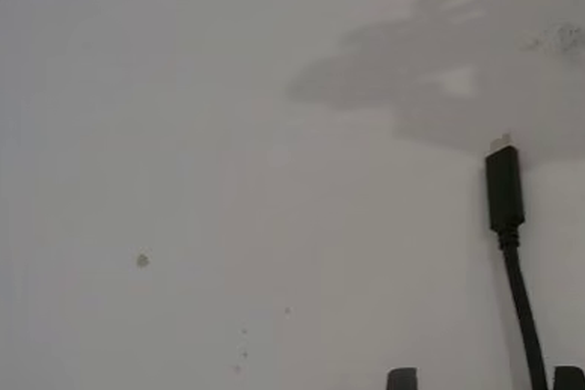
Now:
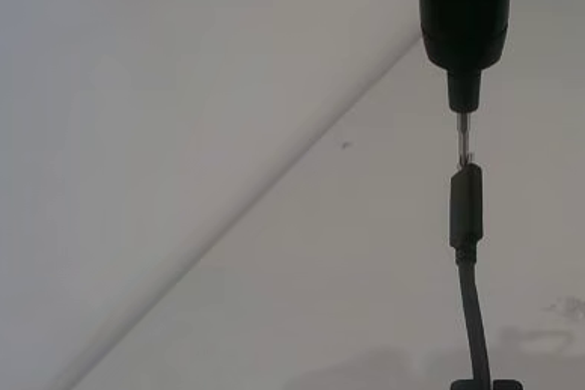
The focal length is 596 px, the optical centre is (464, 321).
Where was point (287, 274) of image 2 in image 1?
[119, 28]
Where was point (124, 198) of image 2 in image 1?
out of view
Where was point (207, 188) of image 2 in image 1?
out of view
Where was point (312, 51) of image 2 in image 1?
out of view
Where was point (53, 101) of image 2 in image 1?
out of view
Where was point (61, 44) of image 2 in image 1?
out of view
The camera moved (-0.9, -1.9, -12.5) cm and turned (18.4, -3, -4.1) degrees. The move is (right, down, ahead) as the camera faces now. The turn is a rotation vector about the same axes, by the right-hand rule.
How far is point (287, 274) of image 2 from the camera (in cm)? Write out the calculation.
Match in image 1: (119, 28)
Lens distortion: small
With the camera's turn undone = (119, 28) rotated by (-18.4, 3, 4.1) degrees = (203, 225)
Shift in x = 203 − 287 = -84 px
Pixels from centre = 203 − 464 = -261 px
Depth = (focal length × move right − pixels from centre × move ahead) / shift = (596 × (-0.9) − (-261) × (-12.5)) / (-84) = (-536.4 − 3262.5) / (-84) = -3798.9 / (-84) = 45.2 cm
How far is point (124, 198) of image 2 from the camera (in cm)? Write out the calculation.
Match in image 1: out of view, so can't triangulate
Estimated depth ≈ 43.2 cm
